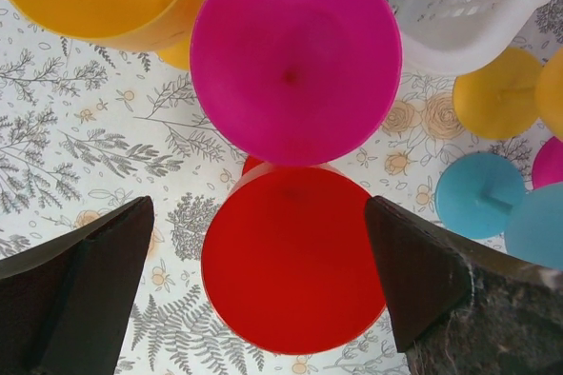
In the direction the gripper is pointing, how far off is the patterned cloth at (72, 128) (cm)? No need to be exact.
14 cm
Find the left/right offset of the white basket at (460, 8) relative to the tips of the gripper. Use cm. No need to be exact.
right by 12 cm
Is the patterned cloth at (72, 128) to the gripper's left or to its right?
left
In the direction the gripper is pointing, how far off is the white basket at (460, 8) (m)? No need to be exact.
0.14 m
